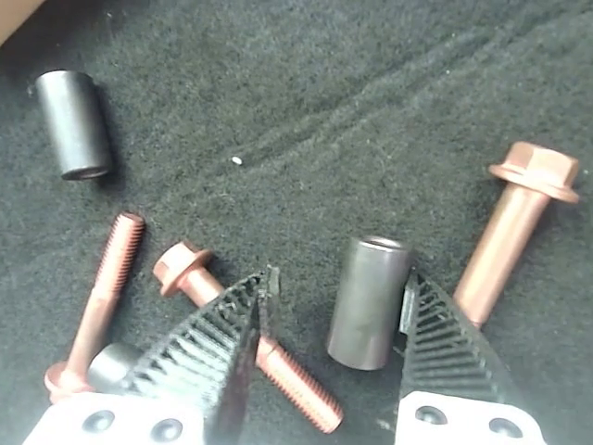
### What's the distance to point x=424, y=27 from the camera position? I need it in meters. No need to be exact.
Around 0.12 meters

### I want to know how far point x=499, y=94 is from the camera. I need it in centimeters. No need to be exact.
Around 11 centimeters

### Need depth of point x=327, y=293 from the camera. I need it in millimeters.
Around 136 millimeters

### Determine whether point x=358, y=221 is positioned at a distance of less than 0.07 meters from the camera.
No

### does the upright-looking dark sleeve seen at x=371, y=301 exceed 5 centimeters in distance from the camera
Yes

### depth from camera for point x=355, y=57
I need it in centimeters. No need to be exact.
Around 13 centimeters

